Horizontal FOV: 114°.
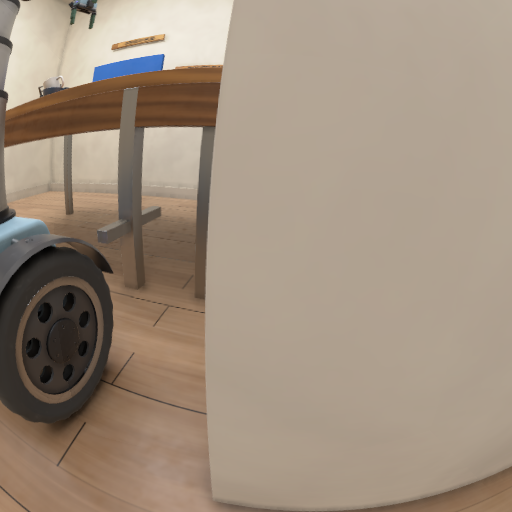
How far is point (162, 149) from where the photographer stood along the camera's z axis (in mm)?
2432

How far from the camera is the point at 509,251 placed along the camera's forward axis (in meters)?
0.098

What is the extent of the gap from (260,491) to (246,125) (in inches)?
15.13

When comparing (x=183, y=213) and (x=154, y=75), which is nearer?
(x=154, y=75)

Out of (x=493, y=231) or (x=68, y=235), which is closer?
(x=493, y=231)

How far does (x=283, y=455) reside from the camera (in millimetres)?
185

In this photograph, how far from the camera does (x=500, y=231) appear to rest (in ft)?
0.312

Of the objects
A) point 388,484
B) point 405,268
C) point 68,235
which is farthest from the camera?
point 68,235

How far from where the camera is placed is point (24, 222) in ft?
1.085

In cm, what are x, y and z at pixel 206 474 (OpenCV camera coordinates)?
(-8.6, 38.0, 33.0)

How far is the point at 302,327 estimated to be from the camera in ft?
0.423

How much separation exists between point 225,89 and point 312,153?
46 millimetres

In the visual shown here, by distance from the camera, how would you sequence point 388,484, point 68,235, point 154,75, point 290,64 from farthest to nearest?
point 68,235 > point 154,75 > point 388,484 > point 290,64

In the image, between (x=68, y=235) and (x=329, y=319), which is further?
(x=68, y=235)

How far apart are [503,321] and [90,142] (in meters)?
3.503

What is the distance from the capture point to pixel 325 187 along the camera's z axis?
0.337 feet

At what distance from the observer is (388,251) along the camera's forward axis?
0.109 meters

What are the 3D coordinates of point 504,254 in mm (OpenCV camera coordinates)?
(142, -1, 99)

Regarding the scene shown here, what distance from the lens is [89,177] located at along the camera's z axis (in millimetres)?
2630

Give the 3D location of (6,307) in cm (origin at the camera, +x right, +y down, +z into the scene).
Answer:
(-33.5, 6.9, 22.6)

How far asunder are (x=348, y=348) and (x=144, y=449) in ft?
1.498

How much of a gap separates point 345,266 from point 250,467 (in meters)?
0.235

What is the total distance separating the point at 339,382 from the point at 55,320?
446 millimetres
